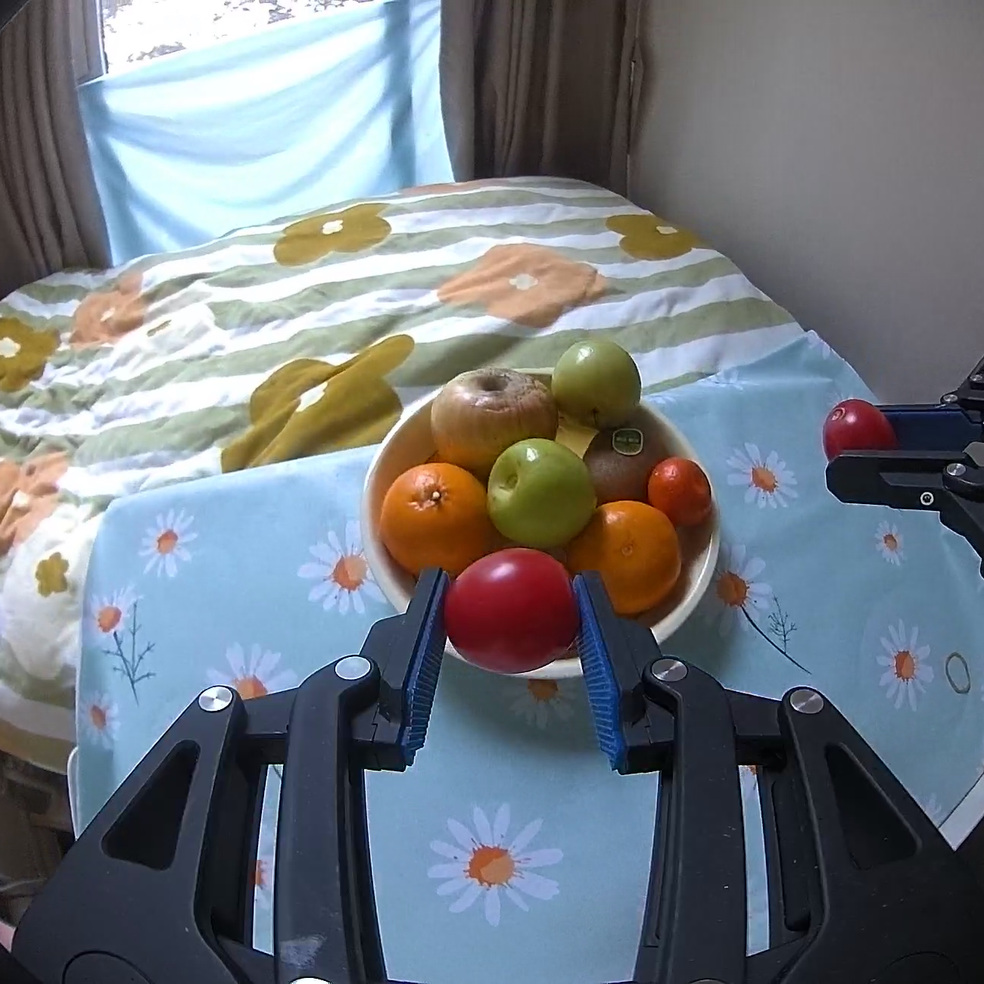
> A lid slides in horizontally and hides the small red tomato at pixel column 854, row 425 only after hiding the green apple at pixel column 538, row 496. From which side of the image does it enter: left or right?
Left
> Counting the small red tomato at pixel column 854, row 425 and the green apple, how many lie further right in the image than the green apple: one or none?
One
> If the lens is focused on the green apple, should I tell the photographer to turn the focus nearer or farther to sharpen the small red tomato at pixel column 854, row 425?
Nearer
